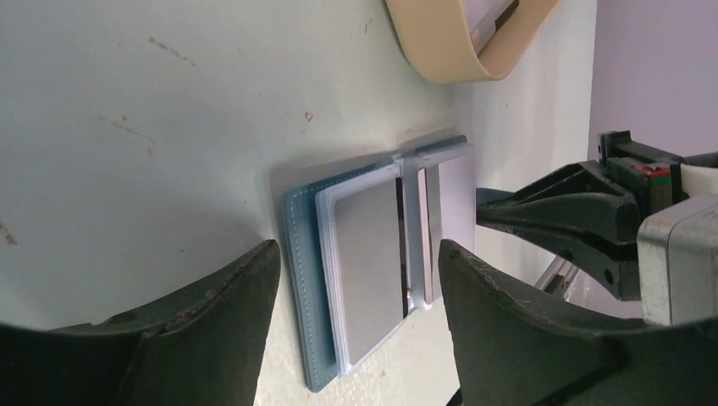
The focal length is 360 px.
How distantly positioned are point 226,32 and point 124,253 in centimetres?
8.2

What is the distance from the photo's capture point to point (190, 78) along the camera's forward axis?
121 millimetres

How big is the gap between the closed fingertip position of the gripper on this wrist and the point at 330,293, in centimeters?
3.3

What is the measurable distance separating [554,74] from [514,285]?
1.242 feet

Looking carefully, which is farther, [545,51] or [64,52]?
[545,51]

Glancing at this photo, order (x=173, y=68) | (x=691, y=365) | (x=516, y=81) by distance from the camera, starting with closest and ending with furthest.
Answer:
1. (x=691, y=365)
2. (x=173, y=68)
3. (x=516, y=81)

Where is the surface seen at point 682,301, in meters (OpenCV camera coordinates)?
(0.102, 0.031, 0.114)

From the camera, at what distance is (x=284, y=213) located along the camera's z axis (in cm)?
15.4

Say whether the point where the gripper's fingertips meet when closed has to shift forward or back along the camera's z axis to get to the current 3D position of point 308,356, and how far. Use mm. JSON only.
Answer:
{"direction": "forward", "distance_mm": 20}

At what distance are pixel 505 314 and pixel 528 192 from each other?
0.19 metres

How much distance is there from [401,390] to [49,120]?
0.24m

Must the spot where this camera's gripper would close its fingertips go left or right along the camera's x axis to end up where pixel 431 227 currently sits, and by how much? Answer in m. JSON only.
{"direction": "right", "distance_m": 0.043}

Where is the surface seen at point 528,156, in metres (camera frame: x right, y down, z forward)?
(0.168, -0.048, 0.363)

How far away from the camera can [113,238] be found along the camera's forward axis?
110 millimetres

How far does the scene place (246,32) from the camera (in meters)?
0.13

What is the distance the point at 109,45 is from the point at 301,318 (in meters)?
0.12

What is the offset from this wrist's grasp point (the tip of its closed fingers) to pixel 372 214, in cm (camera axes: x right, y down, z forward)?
(0.7, -1.3, 3.3)

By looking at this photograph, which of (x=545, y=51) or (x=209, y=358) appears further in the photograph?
(x=545, y=51)

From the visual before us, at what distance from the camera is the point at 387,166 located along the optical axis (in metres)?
0.19

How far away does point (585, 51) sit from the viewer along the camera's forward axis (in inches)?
18.50

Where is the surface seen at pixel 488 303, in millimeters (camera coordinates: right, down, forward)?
(32, 24, 90)

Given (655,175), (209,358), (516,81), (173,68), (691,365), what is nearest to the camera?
(691,365)

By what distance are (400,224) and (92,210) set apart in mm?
138

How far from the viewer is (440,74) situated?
0.629ft

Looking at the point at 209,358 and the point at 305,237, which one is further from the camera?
the point at 305,237

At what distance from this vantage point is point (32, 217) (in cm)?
9.6

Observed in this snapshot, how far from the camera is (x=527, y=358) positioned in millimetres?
70
